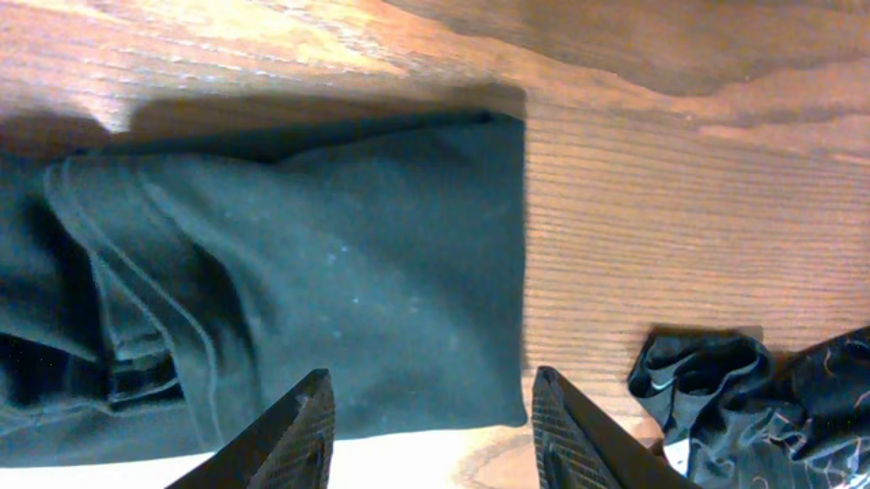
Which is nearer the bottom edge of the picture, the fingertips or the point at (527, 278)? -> The fingertips are nearer the bottom of the picture than the point at (527, 278).
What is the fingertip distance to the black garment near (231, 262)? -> 12.8 centimeters from the fingertips.
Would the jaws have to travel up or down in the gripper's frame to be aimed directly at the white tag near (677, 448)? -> It's down.
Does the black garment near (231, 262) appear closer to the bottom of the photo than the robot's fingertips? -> No.
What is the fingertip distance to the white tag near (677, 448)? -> 23.5 centimeters from the fingertips.
